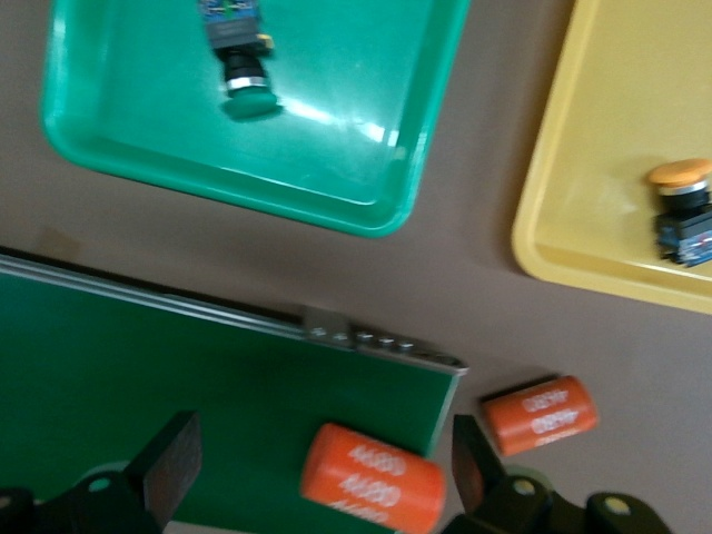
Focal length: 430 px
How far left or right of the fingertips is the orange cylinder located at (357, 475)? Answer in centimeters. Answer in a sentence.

The left/right displacement of the orange cylinder located at (357, 475) relative to the tool tip is 1.1 cm to the right.

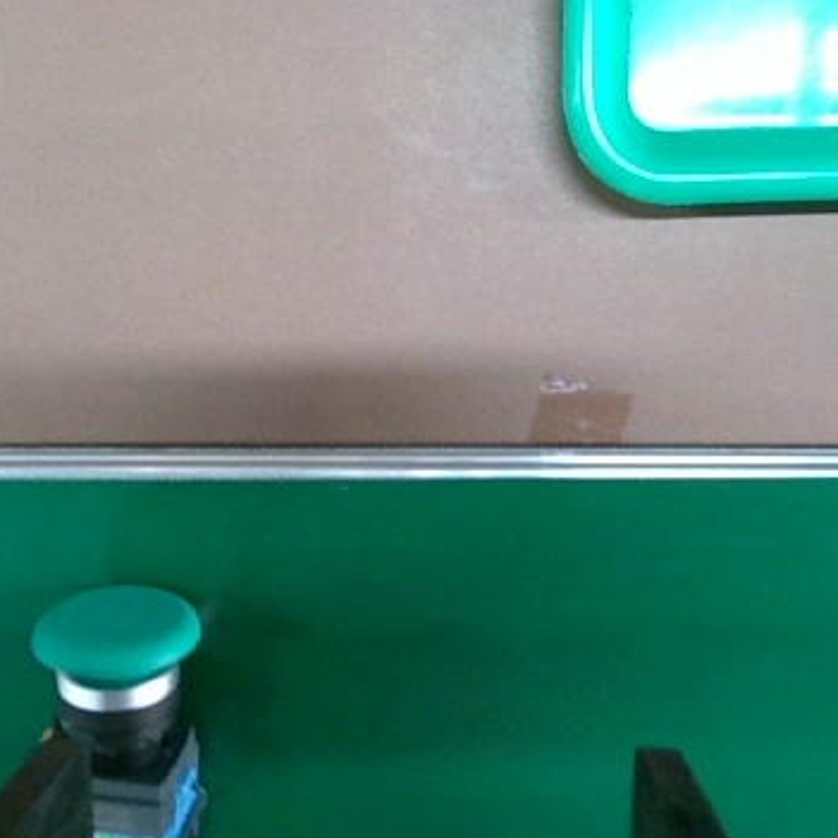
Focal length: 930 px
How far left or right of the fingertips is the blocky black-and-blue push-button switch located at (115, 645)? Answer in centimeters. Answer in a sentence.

The left/right displacement of the blocky black-and-blue push-button switch located at (115, 645) relative to the tool tip is 6.3 cm to the left.

